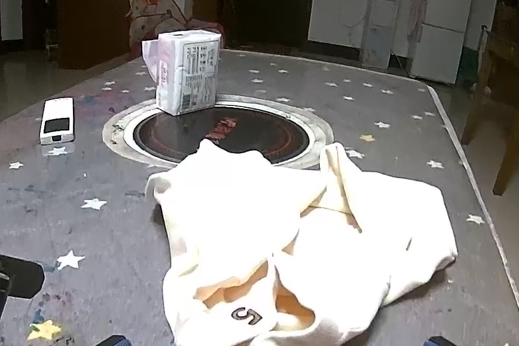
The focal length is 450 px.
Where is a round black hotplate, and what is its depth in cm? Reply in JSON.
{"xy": [241, 130], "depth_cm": 61.3}
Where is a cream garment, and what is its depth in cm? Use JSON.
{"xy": [284, 262], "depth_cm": 28.4}
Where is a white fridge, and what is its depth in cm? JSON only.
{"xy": [434, 51], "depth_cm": 408.3}
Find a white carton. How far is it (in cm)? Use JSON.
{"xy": [182, 59], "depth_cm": 59.7}
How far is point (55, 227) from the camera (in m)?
0.365
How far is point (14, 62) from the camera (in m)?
3.817
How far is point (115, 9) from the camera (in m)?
3.638
